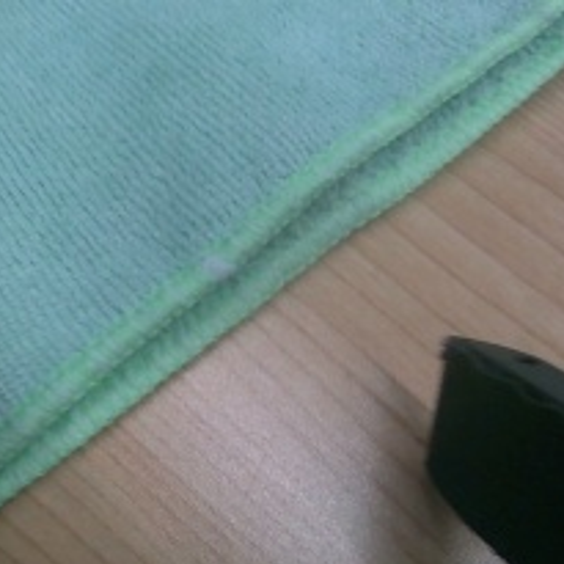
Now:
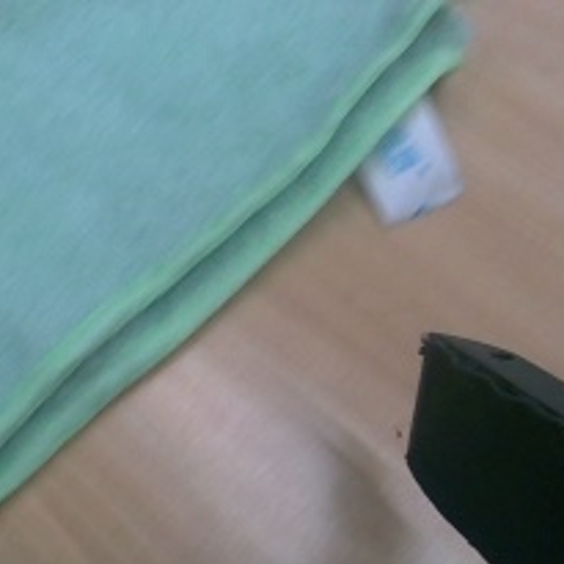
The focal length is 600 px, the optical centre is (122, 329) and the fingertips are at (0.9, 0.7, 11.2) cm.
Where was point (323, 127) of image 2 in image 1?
out of view
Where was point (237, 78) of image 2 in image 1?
out of view
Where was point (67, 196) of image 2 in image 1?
[290, 25]
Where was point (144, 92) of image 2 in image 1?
out of view
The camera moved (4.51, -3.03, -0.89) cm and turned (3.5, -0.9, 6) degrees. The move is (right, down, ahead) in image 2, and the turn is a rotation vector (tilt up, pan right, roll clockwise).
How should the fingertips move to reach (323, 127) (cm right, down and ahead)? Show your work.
Same point in image 1: out of view, so can't triangulate
Depth by eye ≈ 14.1 cm
Right of the camera = (x - centre x) × depth / focal length = (323 - 122) × 14.1 / 600 = 4.7 cm
Down from the camera = (y - centre y) × depth / focal length = (127 - 329) × 14.1 / 600 = -4.7 cm
From the fingertips = (right, down, depth) - fingertips = (4.7, -4.7, 14.1) - (0.9, 0.7, 11.2) = (3.8, -5.4, 2.9) cm
Between the fingers? no
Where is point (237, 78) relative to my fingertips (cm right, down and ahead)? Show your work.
Same point in image 1: out of view, so can't triangulate
Depth by eye ≈ 15.3 cm
Right of the camera = (x - centre x) × depth / focal length = (237 - 122) × 15.3 / 600 = 2.9 cm
Down from the camera = (y - centre y) × depth / focal length = (78 - 329) × 15.3 / 600 = -6.4 cm
From the fingertips = (right, down, depth) - fingertips = (2.9, -6.4, 15.3) - (0.9, 0.7, 11.2) = (2.0, -7.1, 4.1) cm
Between the fingers? no
